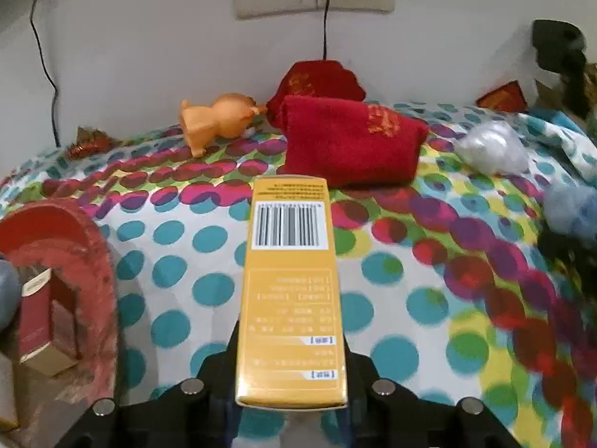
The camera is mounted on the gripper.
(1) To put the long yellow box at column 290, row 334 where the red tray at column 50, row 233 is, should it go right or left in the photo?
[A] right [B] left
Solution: B
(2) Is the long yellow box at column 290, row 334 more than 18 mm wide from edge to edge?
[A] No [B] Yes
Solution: B
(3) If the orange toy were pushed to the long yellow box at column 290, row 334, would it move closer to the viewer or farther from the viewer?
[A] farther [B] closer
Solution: B
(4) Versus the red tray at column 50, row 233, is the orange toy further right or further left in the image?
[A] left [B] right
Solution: B
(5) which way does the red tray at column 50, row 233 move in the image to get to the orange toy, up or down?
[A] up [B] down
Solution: A
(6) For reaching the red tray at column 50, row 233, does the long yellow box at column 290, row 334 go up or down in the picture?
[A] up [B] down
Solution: A
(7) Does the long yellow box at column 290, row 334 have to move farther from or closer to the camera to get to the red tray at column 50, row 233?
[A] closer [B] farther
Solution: B
